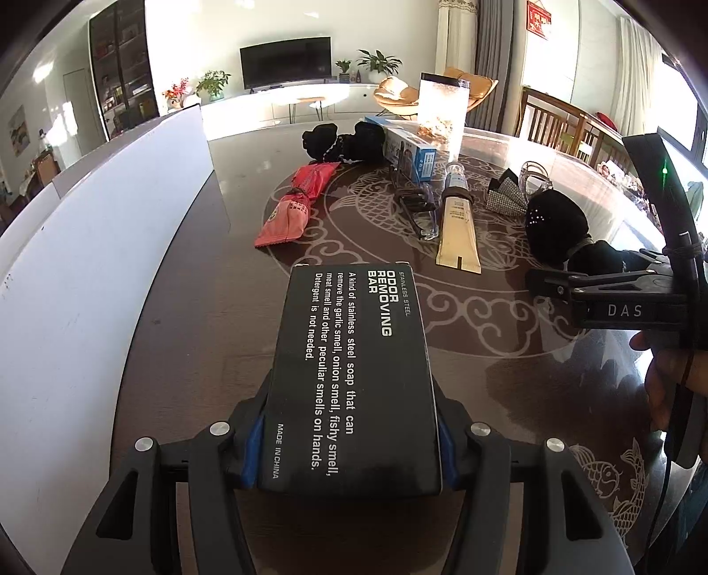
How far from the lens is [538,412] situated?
0.107m

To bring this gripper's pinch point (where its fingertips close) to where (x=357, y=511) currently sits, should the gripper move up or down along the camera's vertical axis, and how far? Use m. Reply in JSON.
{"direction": "down", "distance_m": 0.049}

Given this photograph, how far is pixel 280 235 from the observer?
0.581 feet

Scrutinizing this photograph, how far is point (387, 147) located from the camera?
0.885 feet

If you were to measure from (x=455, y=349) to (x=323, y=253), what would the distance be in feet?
0.340

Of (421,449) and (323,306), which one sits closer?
(421,449)

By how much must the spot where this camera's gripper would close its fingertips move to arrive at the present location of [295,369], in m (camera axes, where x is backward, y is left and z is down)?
(0.040, 0.017, -0.012)

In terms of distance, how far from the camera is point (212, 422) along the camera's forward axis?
0.108 metres

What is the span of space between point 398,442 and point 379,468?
10 mm

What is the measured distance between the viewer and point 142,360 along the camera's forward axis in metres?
0.126

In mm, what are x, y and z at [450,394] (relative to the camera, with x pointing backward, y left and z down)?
(-118, -49, 43)

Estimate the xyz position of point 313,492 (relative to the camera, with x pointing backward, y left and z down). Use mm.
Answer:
(-64, 10, 54)

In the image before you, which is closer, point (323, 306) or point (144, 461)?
point (144, 461)

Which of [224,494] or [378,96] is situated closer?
[224,494]

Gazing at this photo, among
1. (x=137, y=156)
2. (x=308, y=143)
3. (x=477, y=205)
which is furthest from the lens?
(x=308, y=143)

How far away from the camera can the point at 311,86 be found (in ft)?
6.135

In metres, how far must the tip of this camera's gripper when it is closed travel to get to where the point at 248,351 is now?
0.052

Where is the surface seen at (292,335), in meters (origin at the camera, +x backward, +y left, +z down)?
(-0.099, 0.020, 0.012)

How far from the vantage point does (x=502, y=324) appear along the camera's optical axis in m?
0.142

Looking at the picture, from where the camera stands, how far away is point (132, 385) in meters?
0.116

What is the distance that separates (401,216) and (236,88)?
2.883 meters

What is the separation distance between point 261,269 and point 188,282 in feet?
0.181

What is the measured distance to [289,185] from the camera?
0.248 metres

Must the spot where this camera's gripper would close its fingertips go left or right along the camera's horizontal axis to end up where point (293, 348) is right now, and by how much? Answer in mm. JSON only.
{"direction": "left", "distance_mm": 19}

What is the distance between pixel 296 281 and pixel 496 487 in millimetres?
105

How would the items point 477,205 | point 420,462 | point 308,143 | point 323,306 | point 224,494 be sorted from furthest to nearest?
point 308,143
point 477,205
point 323,306
point 420,462
point 224,494

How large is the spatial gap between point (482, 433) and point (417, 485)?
0.079 ft
